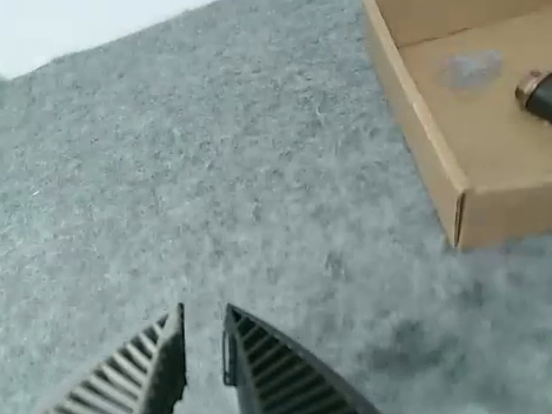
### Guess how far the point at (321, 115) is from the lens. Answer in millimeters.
319 millimetres

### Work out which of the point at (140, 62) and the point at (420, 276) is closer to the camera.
the point at (420, 276)

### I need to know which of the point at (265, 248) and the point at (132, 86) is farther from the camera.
the point at (132, 86)

